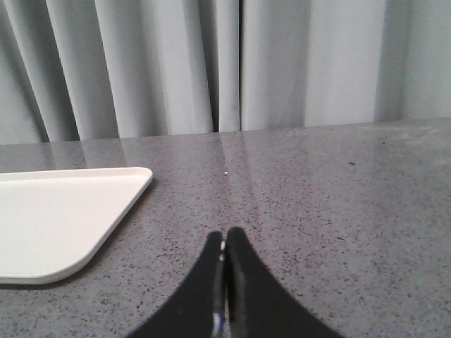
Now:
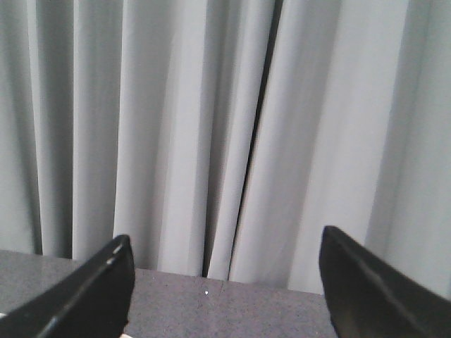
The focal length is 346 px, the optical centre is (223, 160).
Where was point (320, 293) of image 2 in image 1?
[340, 123]
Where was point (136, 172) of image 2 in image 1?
[121, 31]
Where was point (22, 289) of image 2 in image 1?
[32, 162]
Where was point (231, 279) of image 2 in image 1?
[244, 129]
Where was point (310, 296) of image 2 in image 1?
[328, 127]
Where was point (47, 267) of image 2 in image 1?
[54, 147]
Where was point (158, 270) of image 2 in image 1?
[168, 134]
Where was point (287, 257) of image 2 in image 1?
[299, 98]
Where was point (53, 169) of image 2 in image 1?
[35, 47]
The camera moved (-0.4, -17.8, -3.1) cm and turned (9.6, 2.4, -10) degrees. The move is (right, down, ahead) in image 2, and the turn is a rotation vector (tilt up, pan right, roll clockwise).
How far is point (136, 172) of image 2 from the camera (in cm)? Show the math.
Same point in image 1: (121, 31)
Lens distortion: small
Corrected for the turn = (121, 31) rotated by (-9.6, -2.4, 10) degrees = (129, 76)
Shift in y = 76 - 172 = -96 px
Pixels from centre = 76 - 160 = -84 px
Depth = (focal length × move down - pixels from centre × move ahead) / shift = (346 × (-17.8) - (-84) × (-3.1)) / (-96) = (-6158.8 - 260.4) / (-96) = -6419.2 / (-96) = 66.9 cm
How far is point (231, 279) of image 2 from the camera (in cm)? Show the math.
Same point in image 1: (244, 129)
Lens distortion: small
Corrected for the turn = (244, 129) rotated by (-9.6, -2.4, 10) degrees = (230, 190)
Shift in y = 190 - 279 = -89 px
Pixels from centre = 190 - 160 = 30 px
Depth = (focal length × move down - pixels from centre × move ahead) / shift = (346 × (-17.8) - 30 × (-3.1)) / (-89) = (-6158.8 - (-93)) / (-89) = -6065.8 / (-89) = 68.2 cm
